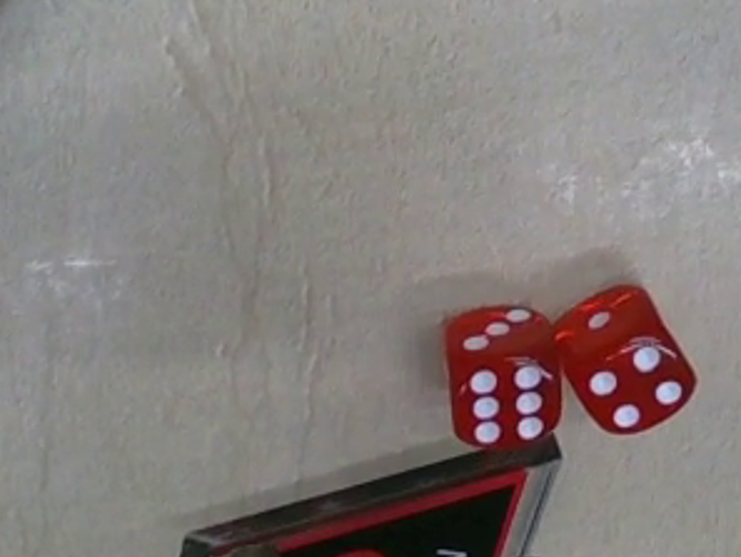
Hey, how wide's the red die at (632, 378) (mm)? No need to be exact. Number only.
18

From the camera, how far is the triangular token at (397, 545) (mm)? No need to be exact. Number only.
197

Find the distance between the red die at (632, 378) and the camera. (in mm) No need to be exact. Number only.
169

